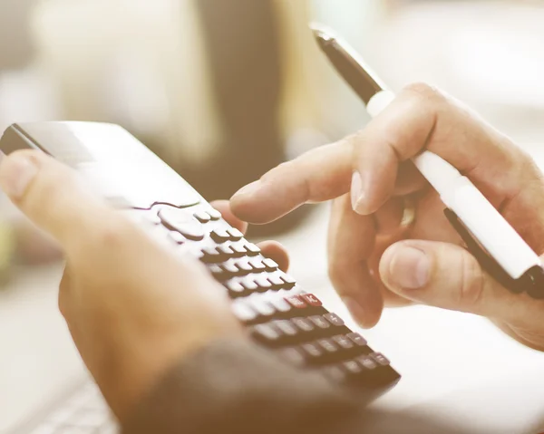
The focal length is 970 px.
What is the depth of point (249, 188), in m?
0.328
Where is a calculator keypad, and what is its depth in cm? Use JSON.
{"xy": [274, 300], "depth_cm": 29.8}
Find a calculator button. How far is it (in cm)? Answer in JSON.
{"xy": [182, 223], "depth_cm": 30.3}
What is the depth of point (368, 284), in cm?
36.5
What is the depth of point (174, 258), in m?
0.287
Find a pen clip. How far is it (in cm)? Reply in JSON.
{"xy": [485, 256], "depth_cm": 30.8}
